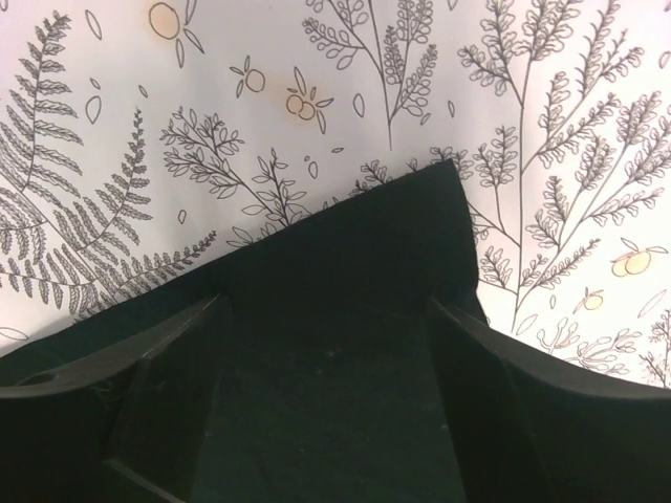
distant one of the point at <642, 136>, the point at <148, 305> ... The point at <148, 305>.
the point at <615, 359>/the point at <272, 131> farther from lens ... The point at <615, 359>.
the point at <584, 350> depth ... 16.6 centimeters.
